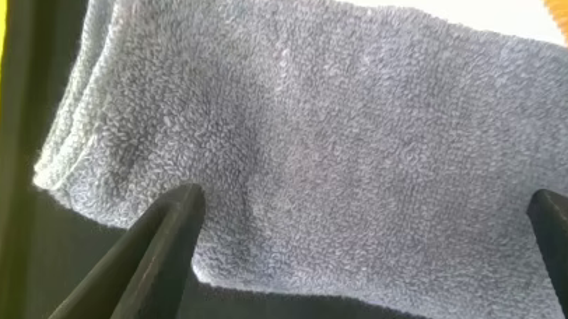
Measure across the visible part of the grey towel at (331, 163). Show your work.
Physical size ~ 8.8 cm
Opposite edges: (307, 293), (360, 7)
Apparent size = sqrt((360 - 307)**2 + (293 - 7)**2) = 291 px
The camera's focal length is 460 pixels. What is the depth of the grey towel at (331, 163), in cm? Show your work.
Depth = focal length * physical size / apparent size = 460 * 8.8 / 291 = 13.9 cm
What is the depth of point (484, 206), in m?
0.14
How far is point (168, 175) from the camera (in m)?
0.13
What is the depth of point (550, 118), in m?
0.13
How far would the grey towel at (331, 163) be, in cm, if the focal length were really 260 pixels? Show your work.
Depth = focal length * physical size / apparent size = 260 * 8.8 / 291 = 7.9 cm
